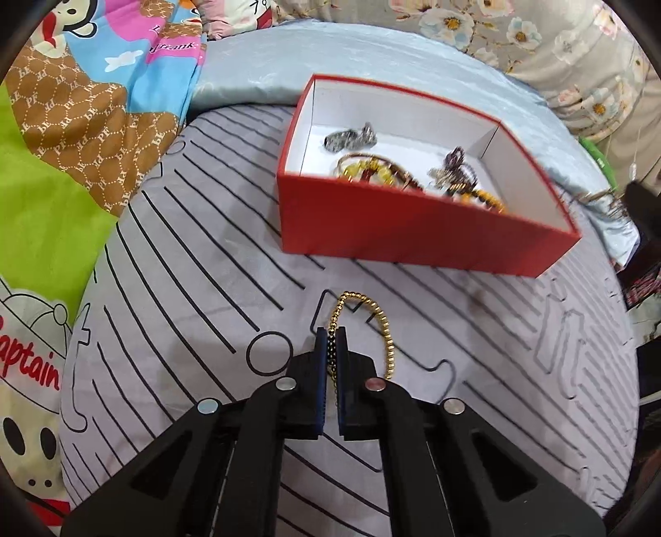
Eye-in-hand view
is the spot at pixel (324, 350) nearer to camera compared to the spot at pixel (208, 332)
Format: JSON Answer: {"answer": true}
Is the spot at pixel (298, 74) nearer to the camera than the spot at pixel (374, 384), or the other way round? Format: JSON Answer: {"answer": "spot at pixel (374, 384)"}
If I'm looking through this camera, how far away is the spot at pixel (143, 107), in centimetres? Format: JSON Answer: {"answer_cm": 20.5}
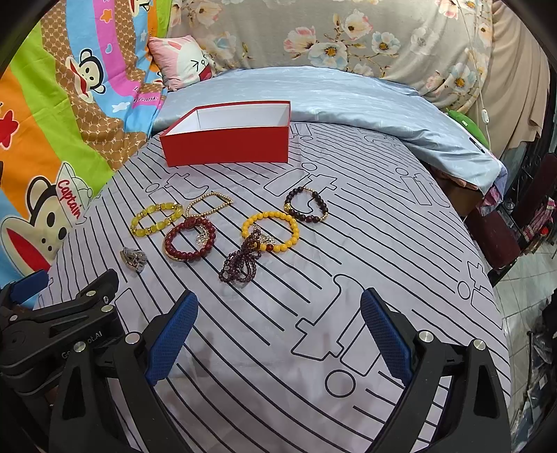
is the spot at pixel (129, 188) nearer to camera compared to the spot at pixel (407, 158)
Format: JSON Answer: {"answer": true}
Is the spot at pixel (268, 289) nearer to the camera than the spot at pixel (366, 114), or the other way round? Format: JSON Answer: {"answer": "spot at pixel (268, 289)"}
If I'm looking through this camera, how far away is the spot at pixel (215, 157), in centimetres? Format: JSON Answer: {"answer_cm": 34.3}
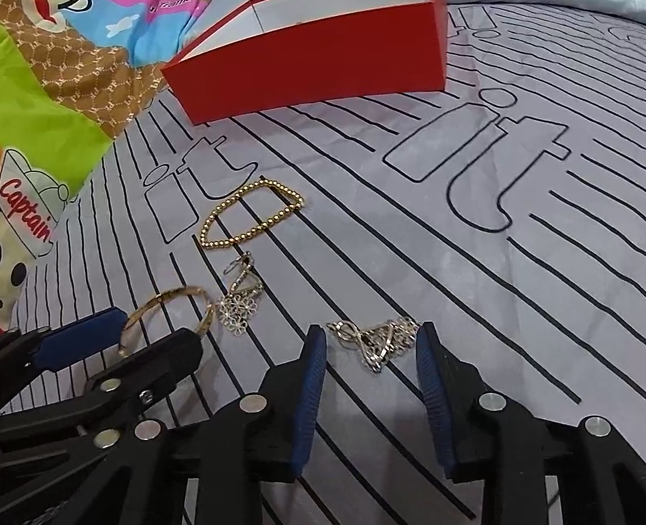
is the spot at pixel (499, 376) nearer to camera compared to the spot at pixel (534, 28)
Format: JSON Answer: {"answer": true}
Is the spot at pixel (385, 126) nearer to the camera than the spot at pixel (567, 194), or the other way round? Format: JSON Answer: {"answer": "spot at pixel (567, 194)"}
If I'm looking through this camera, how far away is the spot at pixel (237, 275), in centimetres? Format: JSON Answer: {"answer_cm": 18.0}
